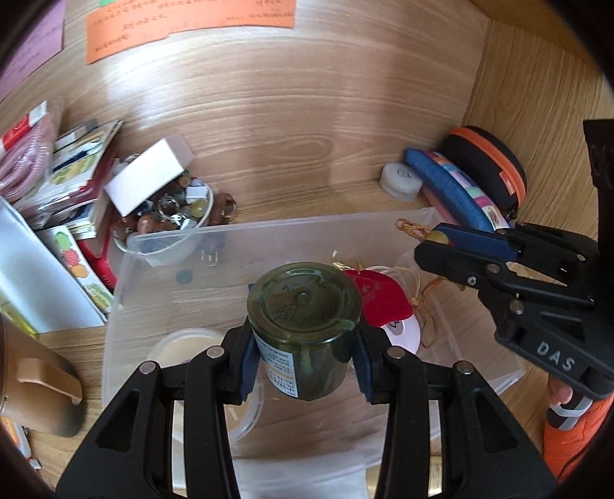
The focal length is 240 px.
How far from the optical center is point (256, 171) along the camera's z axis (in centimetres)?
26.9

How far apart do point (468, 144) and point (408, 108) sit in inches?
4.10

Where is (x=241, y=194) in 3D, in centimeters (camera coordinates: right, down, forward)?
(-8.1, -6.8, 28.3)

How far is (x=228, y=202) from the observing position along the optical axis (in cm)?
27.2

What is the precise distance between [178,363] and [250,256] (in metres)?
0.103

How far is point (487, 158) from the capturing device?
0.238 m

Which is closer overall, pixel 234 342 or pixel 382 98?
pixel 234 342

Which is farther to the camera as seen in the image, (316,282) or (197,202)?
(197,202)

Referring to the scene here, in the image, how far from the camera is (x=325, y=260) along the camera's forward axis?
208 millimetres

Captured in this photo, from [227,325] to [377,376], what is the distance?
0.489 ft

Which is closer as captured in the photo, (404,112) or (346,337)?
(346,337)

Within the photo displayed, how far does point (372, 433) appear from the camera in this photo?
0.134 m

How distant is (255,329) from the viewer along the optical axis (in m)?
0.076

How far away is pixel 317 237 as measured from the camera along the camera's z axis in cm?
18.1

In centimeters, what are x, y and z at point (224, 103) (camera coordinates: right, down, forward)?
(-8.3, -14.7, 19.6)

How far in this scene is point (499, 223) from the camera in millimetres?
233

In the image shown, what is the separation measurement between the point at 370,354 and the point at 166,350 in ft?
0.344
